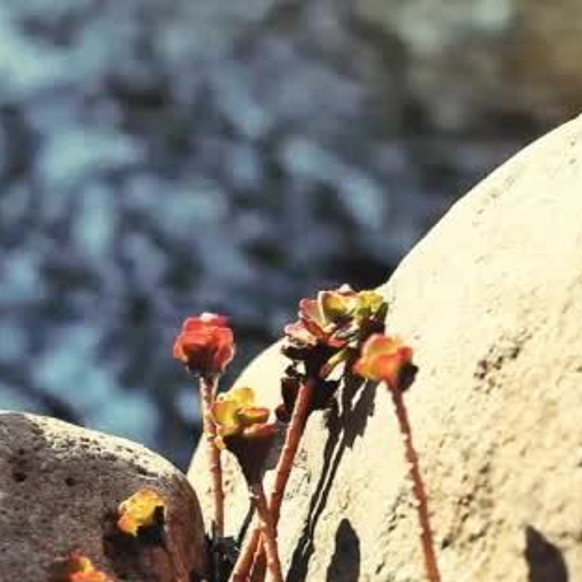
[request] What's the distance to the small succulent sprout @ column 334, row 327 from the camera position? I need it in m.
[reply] 0.397
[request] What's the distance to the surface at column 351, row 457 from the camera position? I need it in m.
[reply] 0.395
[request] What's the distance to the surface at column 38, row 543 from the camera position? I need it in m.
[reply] 0.388
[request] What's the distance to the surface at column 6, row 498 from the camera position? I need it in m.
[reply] 0.392
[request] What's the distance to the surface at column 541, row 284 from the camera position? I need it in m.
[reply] 0.357
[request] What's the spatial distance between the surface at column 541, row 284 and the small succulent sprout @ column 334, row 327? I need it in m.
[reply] 0.059
